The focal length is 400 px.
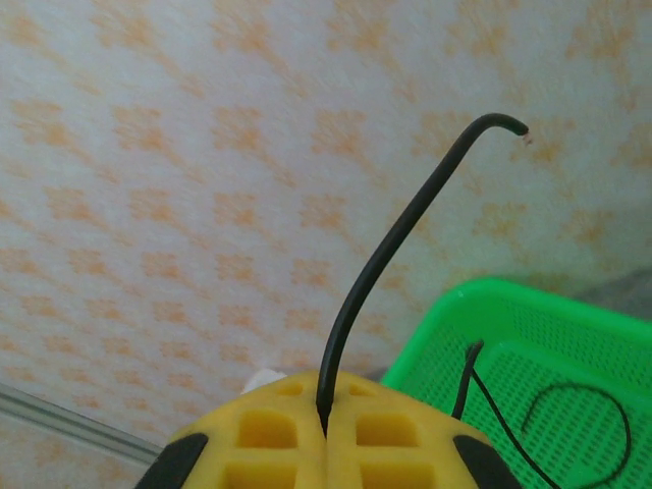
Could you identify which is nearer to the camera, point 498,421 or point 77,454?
point 498,421

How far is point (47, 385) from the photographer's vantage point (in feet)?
2.34

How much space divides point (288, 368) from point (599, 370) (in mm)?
419

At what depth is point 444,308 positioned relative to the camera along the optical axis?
1.587ft

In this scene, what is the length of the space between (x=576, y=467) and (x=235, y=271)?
413 mm

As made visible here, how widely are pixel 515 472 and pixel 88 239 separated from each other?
0.54m

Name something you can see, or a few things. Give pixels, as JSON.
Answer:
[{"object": "held black cable", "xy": [387, 255]}]

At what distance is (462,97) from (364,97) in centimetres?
8.4

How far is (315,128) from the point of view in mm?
367

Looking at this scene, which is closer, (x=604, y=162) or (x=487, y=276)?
(x=604, y=162)

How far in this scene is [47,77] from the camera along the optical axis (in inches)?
13.61

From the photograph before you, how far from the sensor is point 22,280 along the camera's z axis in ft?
1.73

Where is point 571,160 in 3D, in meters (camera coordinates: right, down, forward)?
(0.228, -0.077, 0.375)

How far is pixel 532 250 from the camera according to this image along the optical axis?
44.9 centimetres

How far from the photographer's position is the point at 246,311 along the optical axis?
1.796 feet

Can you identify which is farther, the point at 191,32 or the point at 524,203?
the point at 524,203

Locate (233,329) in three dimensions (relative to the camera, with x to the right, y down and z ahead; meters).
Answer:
(-0.140, 0.128, 0.578)

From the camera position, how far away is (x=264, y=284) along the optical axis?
511 mm
